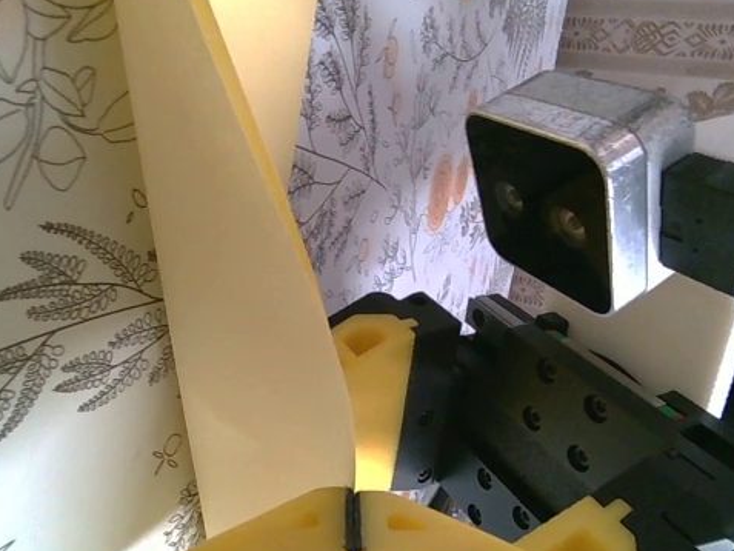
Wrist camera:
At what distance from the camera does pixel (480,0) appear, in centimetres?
It's about 29.9 centimetres away.
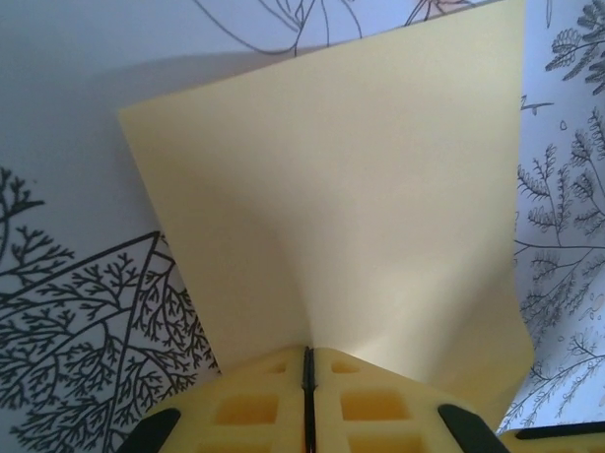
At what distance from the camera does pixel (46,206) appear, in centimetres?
It's about 5.8 centimetres away.
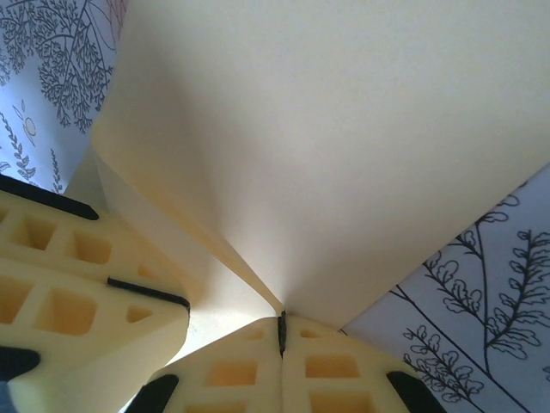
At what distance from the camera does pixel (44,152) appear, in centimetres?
It's about 13.9 centimetres away.
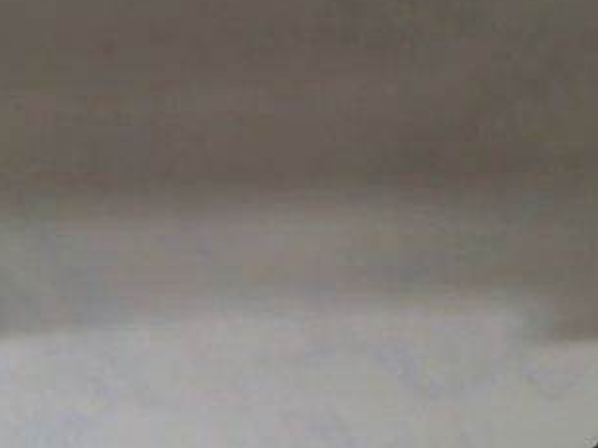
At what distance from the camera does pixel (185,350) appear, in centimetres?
It's about 11.4 centimetres away.
